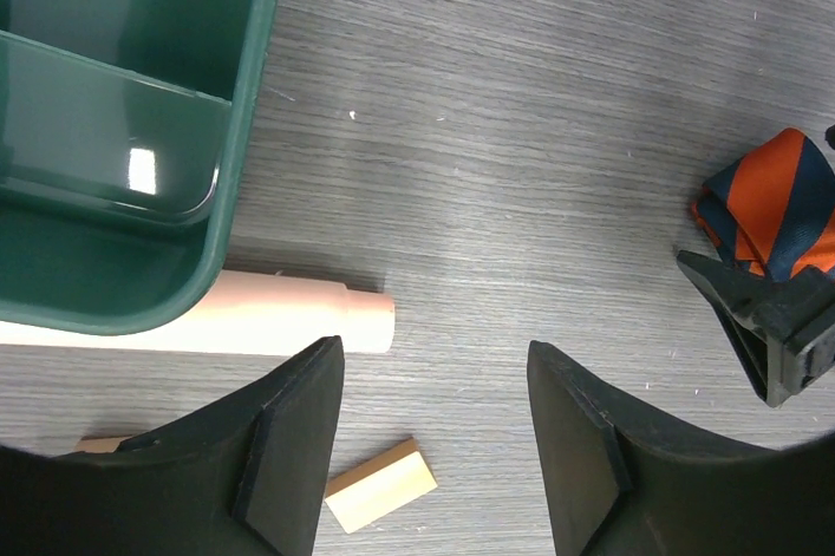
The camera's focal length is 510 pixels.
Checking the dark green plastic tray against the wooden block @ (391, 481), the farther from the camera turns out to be the wooden block.
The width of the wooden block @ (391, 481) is 27 mm.
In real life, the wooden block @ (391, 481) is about 49 mm long.
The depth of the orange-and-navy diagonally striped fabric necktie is 220 mm.
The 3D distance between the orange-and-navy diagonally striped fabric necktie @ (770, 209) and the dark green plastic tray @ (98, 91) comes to 272 mm.
